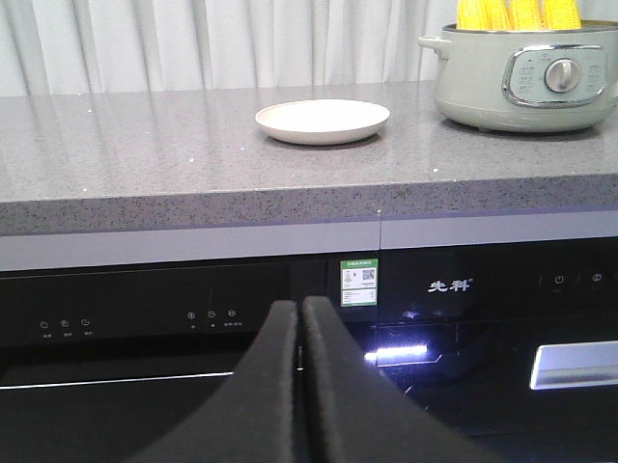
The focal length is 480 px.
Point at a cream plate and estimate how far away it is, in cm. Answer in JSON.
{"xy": [314, 121], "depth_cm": 75.3}
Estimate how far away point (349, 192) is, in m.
0.522
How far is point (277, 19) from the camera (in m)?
1.031
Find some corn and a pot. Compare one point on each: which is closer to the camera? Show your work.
Corn: pixel (567, 18), depth ≈ 69.9 cm
Pot: pixel (519, 81), depth ≈ 60.0 cm
Compare the depths: 60.0 < 69.9
Closer: pot
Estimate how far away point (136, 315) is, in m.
0.581
